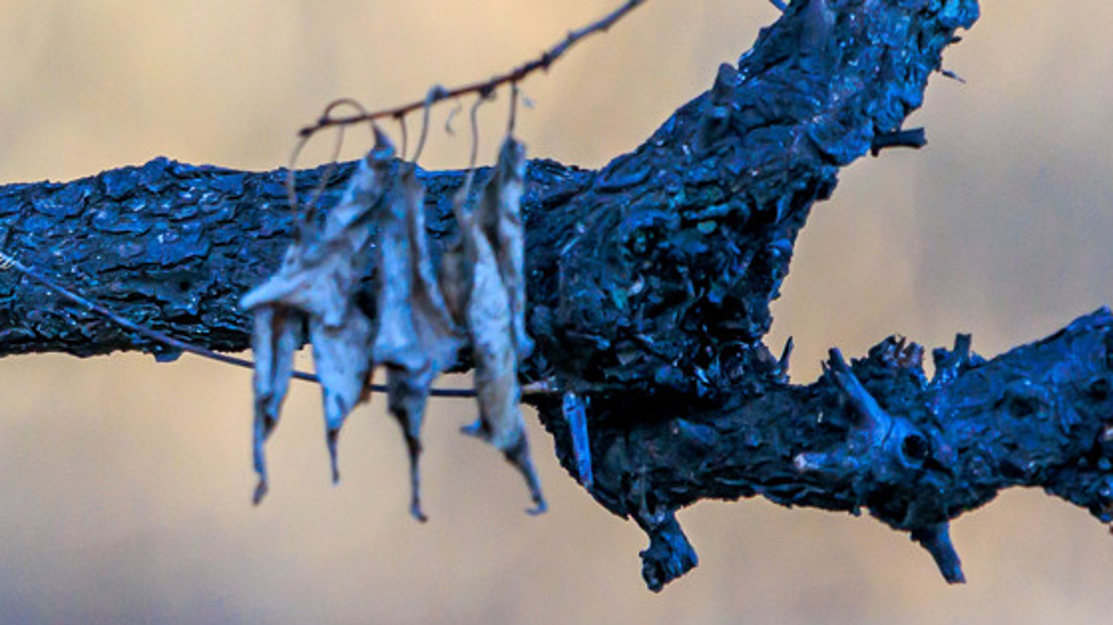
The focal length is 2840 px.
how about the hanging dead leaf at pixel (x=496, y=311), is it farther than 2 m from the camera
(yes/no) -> no
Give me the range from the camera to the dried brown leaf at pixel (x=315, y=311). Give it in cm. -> 77.3 cm
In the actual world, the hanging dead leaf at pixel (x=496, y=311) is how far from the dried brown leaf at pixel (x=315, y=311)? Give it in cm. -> 4.9 cm
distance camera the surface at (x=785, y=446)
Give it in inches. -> 34.2 in
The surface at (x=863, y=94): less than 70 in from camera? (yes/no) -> yes
